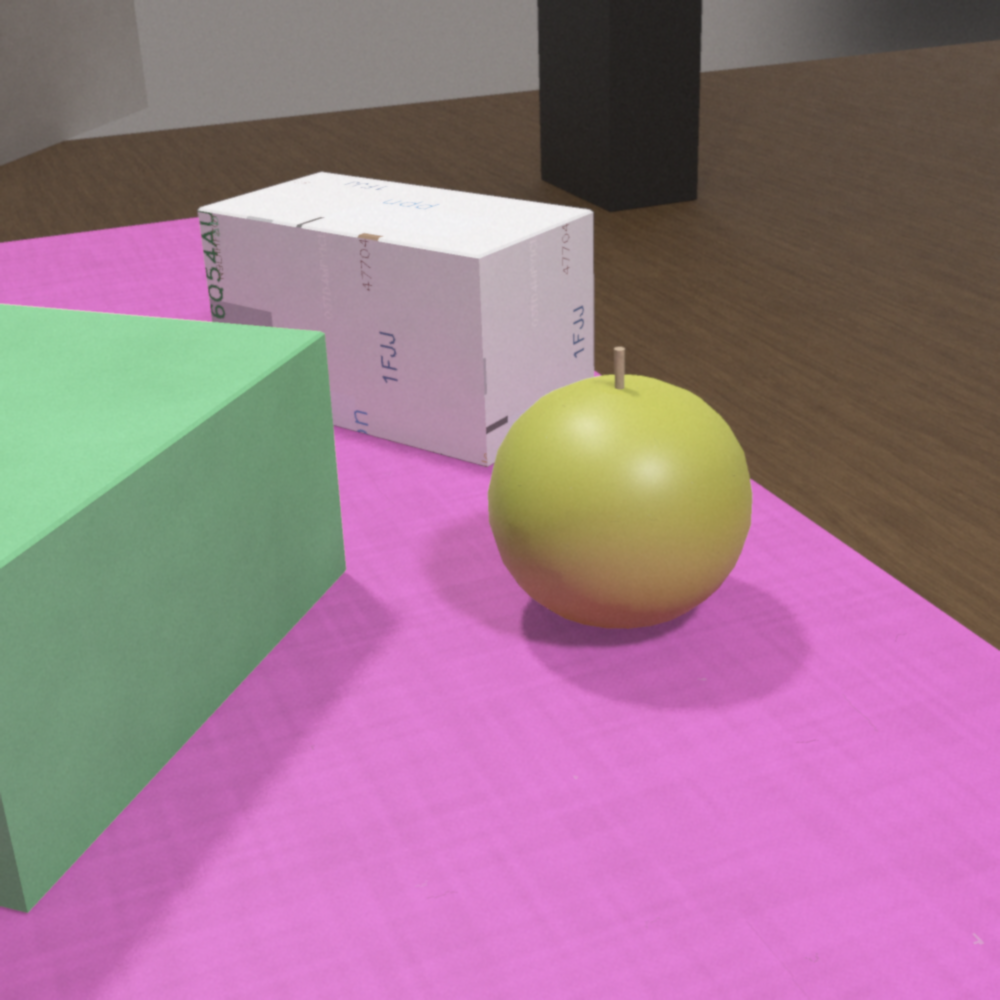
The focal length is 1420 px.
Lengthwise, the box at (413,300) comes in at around 140 millimetres.
